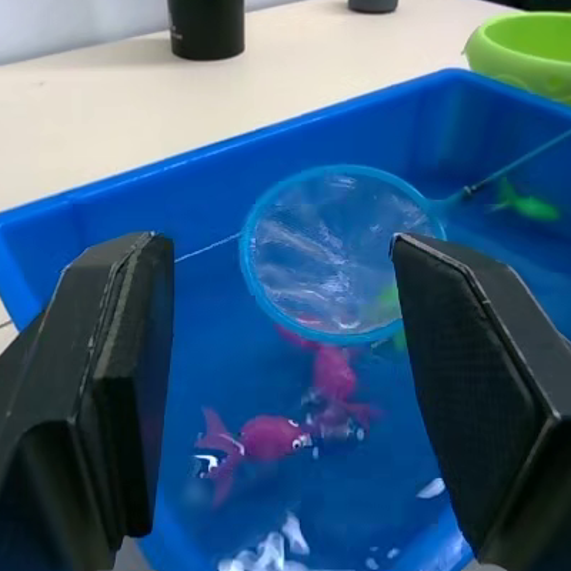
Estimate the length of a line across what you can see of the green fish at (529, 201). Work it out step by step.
True size ≈ 3.5 cm
Edge pixels: (498, 193), (559, 210)
Size in the image = √((559 - 498)² + (210 - 193)²) = 63 px
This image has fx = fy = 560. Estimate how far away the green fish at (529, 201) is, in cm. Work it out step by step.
Depth = focal length × true size / size in the image = 560 × 3.5 / 63 = 31.1 cm
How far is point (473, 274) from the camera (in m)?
0.071
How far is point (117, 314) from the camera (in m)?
0.064
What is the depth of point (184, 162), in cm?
24.7
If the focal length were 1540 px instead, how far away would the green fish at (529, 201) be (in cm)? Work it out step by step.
Depth = focal length × true size / size in the image = 1540 × 3.5 / 63 = 85.6 cm
